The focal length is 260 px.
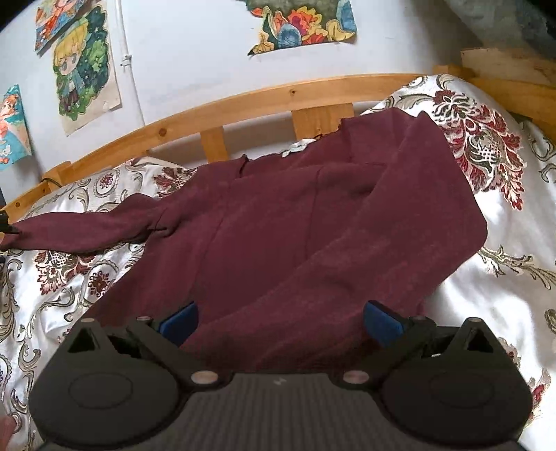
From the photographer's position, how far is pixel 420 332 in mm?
76

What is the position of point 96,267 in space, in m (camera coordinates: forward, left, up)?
(0.314, 0.275, -0.041)

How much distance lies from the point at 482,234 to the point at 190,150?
550 millimetres

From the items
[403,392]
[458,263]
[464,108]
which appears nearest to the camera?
[403,392]

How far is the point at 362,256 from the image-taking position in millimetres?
229

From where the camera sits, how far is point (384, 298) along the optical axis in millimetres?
193

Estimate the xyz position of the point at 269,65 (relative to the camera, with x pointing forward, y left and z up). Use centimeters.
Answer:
(46.2, 2.5, 37.7)

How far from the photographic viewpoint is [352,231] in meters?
0.25

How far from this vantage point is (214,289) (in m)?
0.26

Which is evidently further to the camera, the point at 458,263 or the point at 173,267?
the point at 173,267

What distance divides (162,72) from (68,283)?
504 mm

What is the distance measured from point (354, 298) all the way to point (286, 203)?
0.15 m

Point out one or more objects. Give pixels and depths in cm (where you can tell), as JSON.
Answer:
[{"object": "patterned satin bedcover", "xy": [504, 271]}, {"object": "wooden bed rail", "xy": [243, 104], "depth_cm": 45.2}]

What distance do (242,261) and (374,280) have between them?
13.7 cm

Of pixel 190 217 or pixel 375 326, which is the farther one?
pixel 190 217

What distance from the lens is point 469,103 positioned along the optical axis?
246mm

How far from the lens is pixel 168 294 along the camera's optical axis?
0.27 m

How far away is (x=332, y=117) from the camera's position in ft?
1.48
